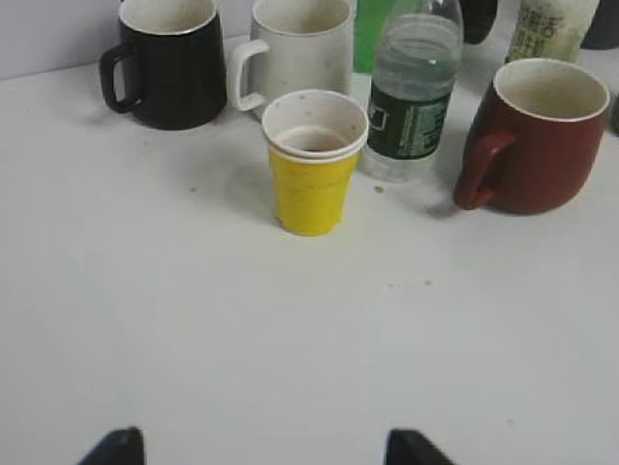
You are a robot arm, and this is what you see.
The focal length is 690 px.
Tell me the actual length of the yellow cup at (317, 129).
A. 9.8 cm B. 16.3 cm

A

Ignore everything else; how wide is the yellow cup at (317, 129)?
A. 3.1 cm B. 10.3 cm C. 5.7 cm

C

Not the pixel distance, the real one: how far is the yellow cup at (317, 129) from the bottle at (419, 52)?
A. 4.7 cm B. 8.5 cm C. 2.6 cm D. 15.4 cm

B

